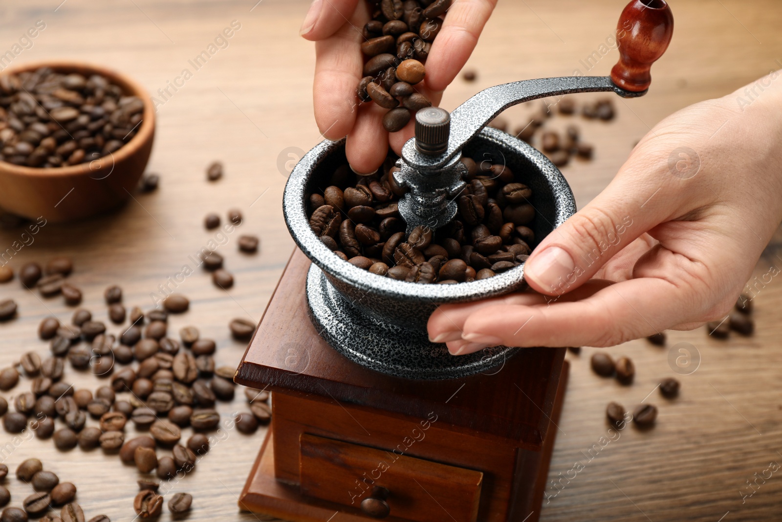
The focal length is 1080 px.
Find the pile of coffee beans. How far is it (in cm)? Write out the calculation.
Position in the image: (426, 249)
Edge pixels: (311, 222), (532, 232)
Apparent size = sqrt((532 - 311)**2 + (232 - 222)**2) = 221 px
Real size ~ 8.8 cm
Distance from the camera = focal length * real size / apparent size = 1080 * 8.8 / 221 = 43.0 cm
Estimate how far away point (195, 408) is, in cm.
51.8
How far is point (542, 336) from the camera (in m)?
0.386
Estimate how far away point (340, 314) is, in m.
0.438
